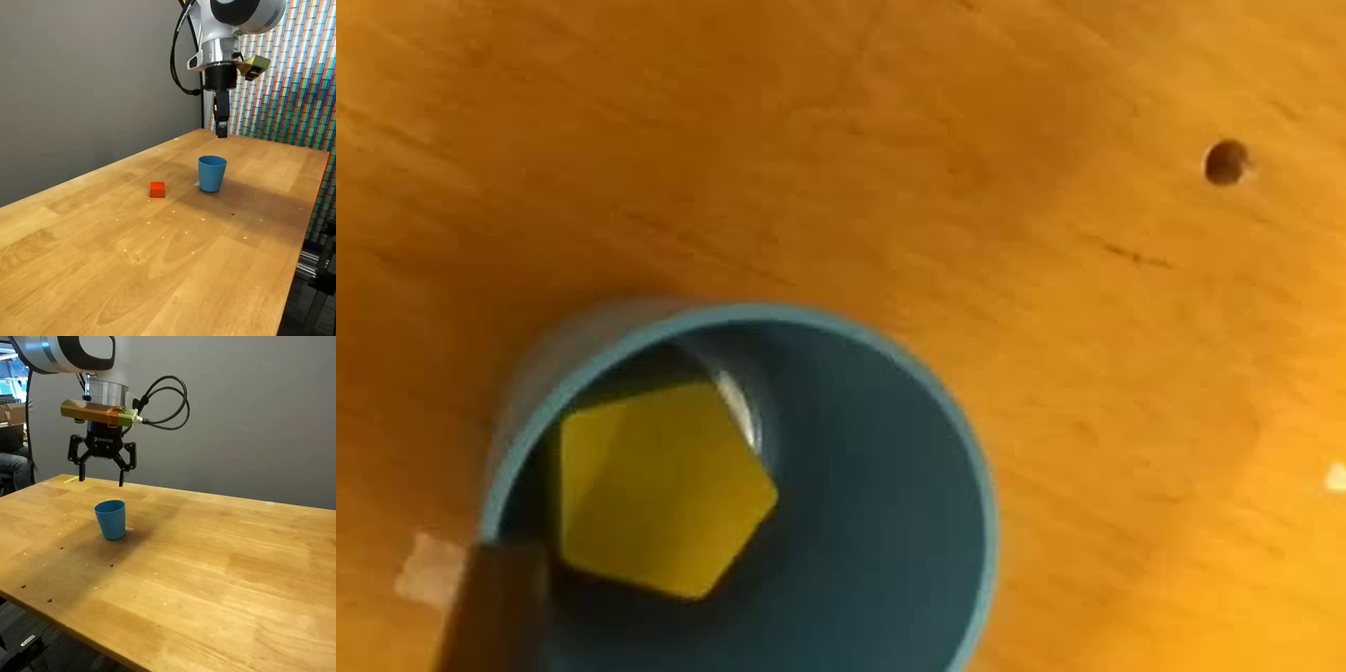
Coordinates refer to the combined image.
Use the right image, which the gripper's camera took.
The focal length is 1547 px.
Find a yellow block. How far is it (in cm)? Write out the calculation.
Location: (666, 489)
Endpoints: (662, 387), (669, 596)
Span in the image = sqrt((669 - 662)^2 + (596 - 387)^2) = 209 px
Real span ≈ 3.7 cm
Depth = focal length * real span / span in the image = 1547 * 3.7 / 209 = 27.4 cm
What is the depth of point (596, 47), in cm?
29.2
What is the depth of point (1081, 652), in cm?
34.5
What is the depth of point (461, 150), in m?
0.292
